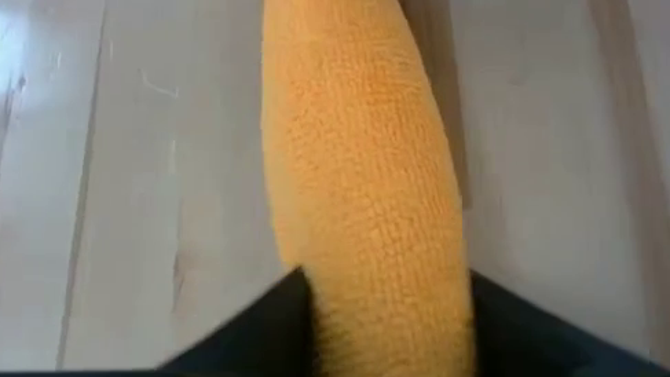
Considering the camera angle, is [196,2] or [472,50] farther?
[196,2]

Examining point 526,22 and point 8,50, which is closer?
point 526,22

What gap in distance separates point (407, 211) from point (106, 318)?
10.6 cm

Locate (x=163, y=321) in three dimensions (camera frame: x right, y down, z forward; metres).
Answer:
(-0.051, 0.040, 0.131)

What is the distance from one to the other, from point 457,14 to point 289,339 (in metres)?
0.10

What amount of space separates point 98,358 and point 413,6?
14.3cm

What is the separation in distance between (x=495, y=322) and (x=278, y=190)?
5.4cm

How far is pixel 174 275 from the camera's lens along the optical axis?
0.13 m

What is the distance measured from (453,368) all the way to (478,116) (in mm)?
64

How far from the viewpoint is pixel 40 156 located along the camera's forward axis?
6.54 inches

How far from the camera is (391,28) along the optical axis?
0.11 m

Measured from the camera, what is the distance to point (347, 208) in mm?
91

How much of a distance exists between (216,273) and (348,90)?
6.6cm

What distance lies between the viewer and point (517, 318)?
7.3cm

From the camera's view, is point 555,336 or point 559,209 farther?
point 559,209

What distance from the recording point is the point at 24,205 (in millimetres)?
163

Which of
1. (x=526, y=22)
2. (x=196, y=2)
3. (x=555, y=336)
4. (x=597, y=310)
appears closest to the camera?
(x=555, y=336)

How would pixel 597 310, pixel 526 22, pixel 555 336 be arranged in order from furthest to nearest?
1. pixel 526 22
2. pixel 597 310
3. pixel 555 336

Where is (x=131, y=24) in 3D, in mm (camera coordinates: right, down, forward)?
(-76, -61, 166)

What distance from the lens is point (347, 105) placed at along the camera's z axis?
99 millimetres

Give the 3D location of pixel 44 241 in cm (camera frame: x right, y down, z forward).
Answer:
(-10.2, 1.9, 15.5)

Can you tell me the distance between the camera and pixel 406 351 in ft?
0.27

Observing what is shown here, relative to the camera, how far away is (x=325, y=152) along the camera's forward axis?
97mm
